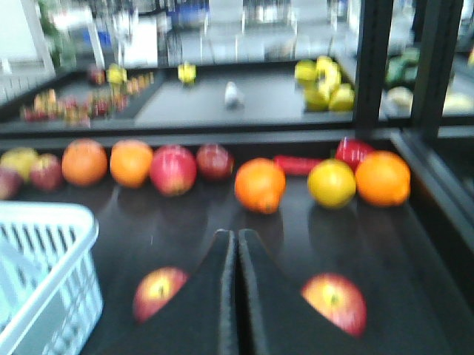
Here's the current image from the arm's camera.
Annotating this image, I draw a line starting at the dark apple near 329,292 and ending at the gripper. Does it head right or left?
left
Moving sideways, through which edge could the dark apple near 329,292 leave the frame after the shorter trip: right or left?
right
